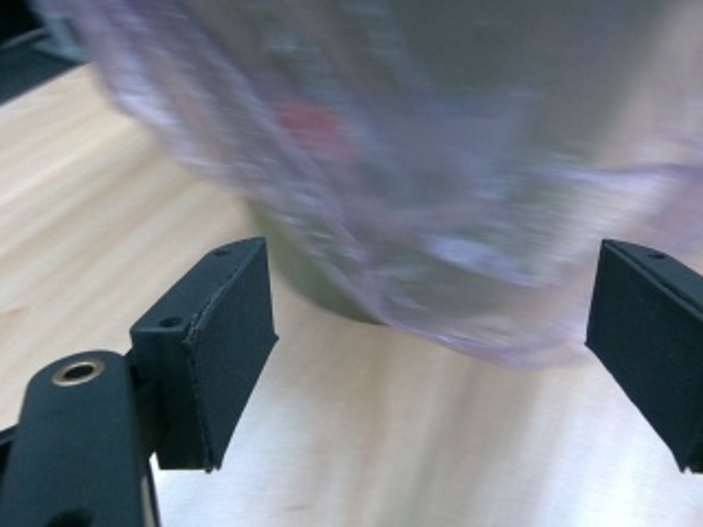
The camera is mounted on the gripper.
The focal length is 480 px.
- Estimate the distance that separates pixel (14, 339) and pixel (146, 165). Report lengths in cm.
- approx 12.6 cm
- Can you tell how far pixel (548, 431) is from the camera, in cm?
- I'd estimate 17.9 cm.
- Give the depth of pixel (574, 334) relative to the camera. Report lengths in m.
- About 0.201 m from the camera.
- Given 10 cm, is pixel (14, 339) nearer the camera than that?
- No.
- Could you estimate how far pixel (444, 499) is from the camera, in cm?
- Estimated at 16.7 cm.
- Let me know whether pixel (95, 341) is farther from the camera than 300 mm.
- No.
